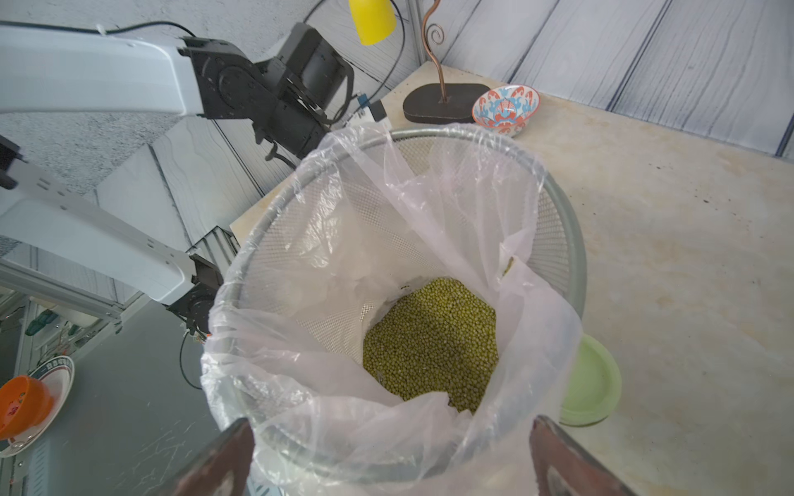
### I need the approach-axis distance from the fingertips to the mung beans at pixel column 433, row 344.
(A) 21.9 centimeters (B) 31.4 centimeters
(A)

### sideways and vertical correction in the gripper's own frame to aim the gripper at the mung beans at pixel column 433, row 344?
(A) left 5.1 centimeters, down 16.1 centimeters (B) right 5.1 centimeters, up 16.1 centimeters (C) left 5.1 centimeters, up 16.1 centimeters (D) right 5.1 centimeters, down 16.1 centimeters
(D)

